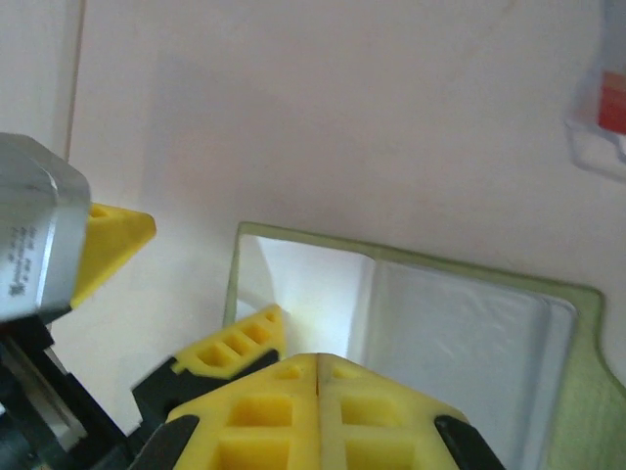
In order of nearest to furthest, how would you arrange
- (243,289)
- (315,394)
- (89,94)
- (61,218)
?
(315,394) < (61,218) < (243,289) < (89,94)

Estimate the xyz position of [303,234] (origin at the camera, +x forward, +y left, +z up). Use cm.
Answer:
(21.1, 0.4, 0.0)

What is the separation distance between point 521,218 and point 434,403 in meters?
0.095

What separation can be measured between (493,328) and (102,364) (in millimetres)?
407

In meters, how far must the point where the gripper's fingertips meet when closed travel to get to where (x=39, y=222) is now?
0.079

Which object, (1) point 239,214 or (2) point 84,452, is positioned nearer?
(2) point 84,452

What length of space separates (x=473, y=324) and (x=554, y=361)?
0.092 ft

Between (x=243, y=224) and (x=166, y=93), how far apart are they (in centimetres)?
16.7

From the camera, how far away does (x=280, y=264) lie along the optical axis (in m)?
0.223

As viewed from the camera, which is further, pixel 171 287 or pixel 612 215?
pixel 171 287

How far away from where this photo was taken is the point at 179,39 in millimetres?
323

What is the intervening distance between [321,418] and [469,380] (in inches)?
4.18

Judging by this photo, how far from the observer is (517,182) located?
139 mm

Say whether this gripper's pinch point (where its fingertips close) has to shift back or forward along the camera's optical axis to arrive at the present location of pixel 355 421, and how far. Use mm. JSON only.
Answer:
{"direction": "back", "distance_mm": 21}

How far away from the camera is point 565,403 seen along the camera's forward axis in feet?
0.410

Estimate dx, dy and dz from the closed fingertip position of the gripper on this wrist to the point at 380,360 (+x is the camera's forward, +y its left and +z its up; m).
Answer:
(0.080, -0.030, -0.023)

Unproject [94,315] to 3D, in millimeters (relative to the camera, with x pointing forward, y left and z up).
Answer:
(430, 245, -91)

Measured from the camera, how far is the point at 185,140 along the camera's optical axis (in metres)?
0.307

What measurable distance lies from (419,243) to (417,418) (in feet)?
0.356

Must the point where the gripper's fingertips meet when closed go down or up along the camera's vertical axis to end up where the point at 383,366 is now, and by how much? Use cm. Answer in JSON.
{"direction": "down", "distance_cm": 2.6}

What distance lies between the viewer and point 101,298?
0.418 metres

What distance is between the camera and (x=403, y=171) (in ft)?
0.562

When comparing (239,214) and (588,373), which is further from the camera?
(239,214)

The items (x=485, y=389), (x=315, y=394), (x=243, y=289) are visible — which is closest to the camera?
(x=315, y=394)

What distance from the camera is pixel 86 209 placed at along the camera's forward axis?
0.340 ft

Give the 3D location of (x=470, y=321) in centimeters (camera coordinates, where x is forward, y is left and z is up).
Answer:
(14.8, -6.2, -3.3)

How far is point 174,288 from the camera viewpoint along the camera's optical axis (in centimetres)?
30.6
